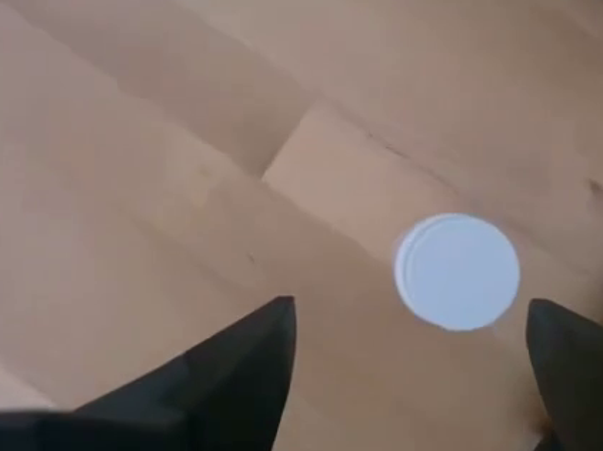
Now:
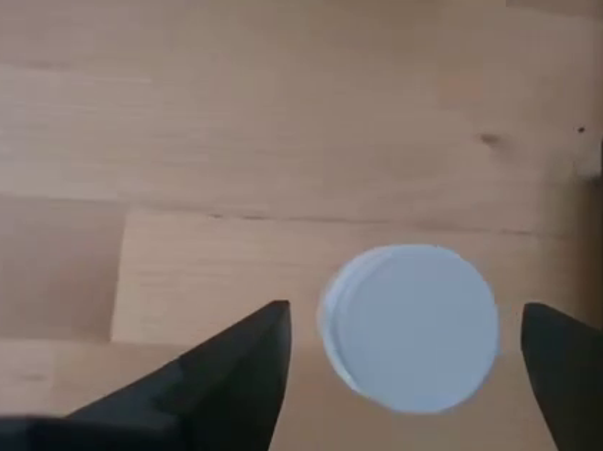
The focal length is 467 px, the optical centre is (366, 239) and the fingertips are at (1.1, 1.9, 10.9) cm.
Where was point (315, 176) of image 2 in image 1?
[453, 146]
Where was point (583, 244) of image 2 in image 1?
out of view
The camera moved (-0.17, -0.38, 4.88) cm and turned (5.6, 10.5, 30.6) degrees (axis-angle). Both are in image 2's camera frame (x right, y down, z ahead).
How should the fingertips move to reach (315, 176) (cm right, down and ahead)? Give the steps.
Same point in image 1: (453, 146)
Lens distortion: small
With the camera's turn undone = (453, 146) rotated by (-5.6, -10.5, -30.6) degrees = (324, 183)
Disparity in x = 324 − 315 = 9 px, too small to triangulate
Depth by eye ≈ 17.1 cm
Right of the camera = (x − centre x) × depth / focal length = (315 − 366) × 17.1 / 467 = -1.9 cm
Down from the camera = (y − centre y) × depth / focal length = (176 − 239) × 17.1 / 467 = -2.3 cm
Offset = (right, down, depth) − fingertips = (-1.9, -2.3, 17.1) − (1.1, 1.9, 10.9) = (-3.0, -4.2, 6.2) cm
Between the fingers? no
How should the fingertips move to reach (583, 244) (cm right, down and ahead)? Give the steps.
Same point in image 1: out of view, so can't triangulate
Depth by eye ≈ 17.2 cm
Right of the camera = (x − centre x) × depth / focal length = (583 − 366) × 17.2 / 467 = 8.0 cm
Down from the camera = (y − centre y) × depth / focal length = (244 − 239) × 17.2 / 467 = 0.2 cm
Offset = (right, down, depth) − fingertips = (8.0, 0.2, 17.2) − (1.1, 1.9, 10.9) = (6.9, -1.7, 6.3) cm
Between the fingers? no
